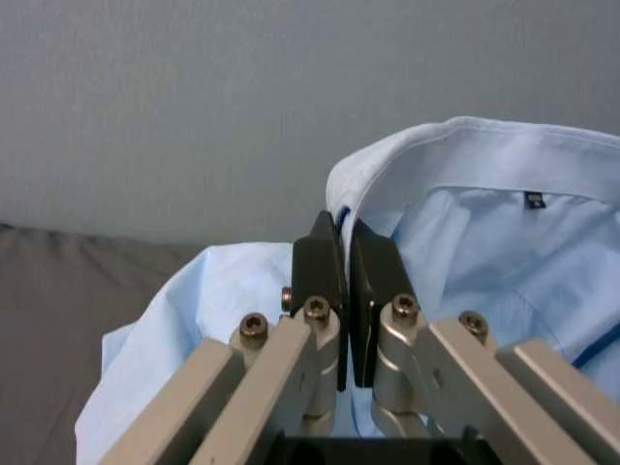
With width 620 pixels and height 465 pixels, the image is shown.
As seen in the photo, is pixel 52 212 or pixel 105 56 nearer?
pixel 105 56

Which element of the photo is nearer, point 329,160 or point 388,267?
point 388,267

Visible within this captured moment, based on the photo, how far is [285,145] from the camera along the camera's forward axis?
0.409 metres

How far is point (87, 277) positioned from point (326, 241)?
385 millimetres

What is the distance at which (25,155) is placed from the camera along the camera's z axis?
1.328ft

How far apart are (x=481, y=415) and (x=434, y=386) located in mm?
16

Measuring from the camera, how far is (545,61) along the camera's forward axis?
36.8 centimetres

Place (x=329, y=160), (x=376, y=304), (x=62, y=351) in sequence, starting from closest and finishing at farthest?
1. (x=376, y=304)
2. (x=62, y=351)
3. (x=329, y=160)

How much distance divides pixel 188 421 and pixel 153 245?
0.439 m

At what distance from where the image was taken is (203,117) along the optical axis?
389 millimetres

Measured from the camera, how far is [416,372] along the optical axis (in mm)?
87

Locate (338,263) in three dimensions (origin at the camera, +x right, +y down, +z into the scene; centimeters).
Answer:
(1.1, 0.8, 11.3)

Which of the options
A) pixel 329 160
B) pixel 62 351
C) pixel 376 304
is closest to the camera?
pixel 376 304

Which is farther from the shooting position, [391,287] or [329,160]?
[329,160]

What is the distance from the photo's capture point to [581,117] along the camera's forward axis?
400 mm

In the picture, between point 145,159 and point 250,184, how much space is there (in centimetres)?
13.8

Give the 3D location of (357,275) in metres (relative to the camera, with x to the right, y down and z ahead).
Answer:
(0.018, 0.011, 0.109)

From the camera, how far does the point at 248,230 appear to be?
1.541 ft

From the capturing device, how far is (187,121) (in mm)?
390

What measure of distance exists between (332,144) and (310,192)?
0.201 feet

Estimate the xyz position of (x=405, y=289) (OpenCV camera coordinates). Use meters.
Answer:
(0.031, 0.013, 0.100)

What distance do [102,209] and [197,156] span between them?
160 mm

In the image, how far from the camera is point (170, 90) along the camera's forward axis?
0.373 m
